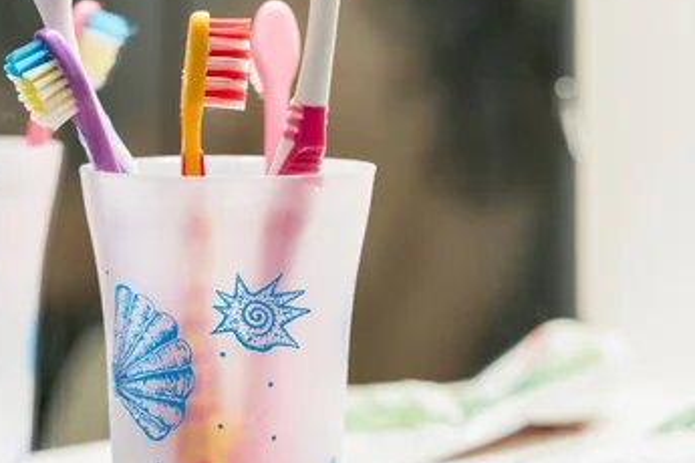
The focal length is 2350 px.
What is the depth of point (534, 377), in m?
0.781
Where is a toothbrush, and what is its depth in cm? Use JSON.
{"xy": [206, 407], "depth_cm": 55.4}
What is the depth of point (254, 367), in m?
0.557
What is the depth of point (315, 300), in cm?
56.4
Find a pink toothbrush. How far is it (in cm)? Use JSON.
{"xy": [274, 67], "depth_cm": 62.2}
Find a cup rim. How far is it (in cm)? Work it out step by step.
Location: (230, 172)
Edges: (81, 172), (375, 170)
Size in pixels = √((375 - 81)² + (172 - 170)²) = 294 px
Real size ≈ 7.6 cm
Distance = focal length × real size / size in pixels = 2350 × 7.6 / 294 = 60.7 cm
